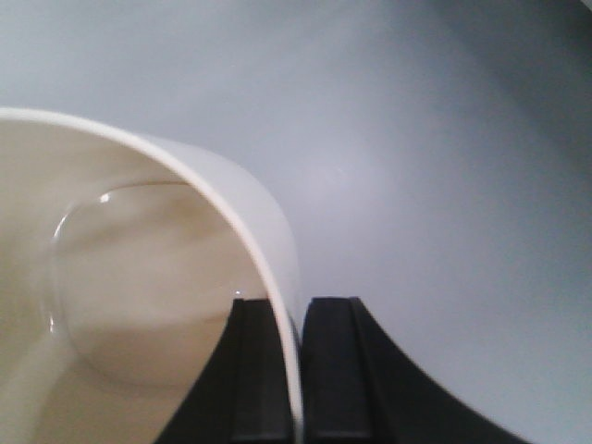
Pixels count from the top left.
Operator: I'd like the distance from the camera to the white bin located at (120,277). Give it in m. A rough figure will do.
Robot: Roughly 0.19 meters from the viewpoint.
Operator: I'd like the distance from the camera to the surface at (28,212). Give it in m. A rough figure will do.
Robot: Roughly 0.16 meters from the viewpoint.
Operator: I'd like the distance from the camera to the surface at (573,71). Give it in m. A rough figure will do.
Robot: Roughly 1.14 meters from the viewpoint.
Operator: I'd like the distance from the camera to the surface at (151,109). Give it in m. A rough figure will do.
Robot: Roughly 1.18 meters from the viewpoint.
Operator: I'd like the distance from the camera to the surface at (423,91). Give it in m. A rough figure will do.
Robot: Roughly 1.16 meters from the viewpoint.
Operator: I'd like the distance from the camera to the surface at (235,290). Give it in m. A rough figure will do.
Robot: Roughly 0.18 meters from the viewpoint.
